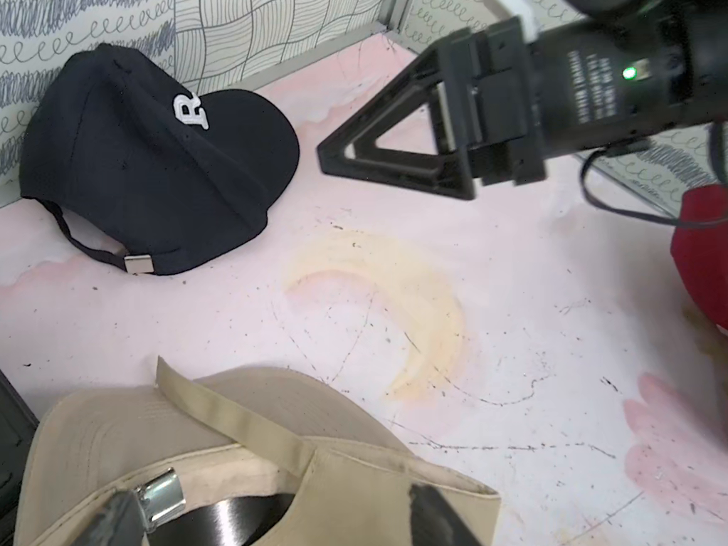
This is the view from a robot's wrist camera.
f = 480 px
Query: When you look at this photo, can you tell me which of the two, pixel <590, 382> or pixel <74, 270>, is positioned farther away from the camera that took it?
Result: pixel <590, 382>
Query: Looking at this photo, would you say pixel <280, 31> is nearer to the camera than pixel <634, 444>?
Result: no
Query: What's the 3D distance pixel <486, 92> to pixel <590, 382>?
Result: 289 mm
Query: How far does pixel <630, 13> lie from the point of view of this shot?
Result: 211 mm
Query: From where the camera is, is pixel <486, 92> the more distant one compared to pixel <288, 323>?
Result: no
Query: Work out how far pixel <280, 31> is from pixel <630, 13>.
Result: 447 mm
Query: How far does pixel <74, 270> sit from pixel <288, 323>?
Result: 170 mm
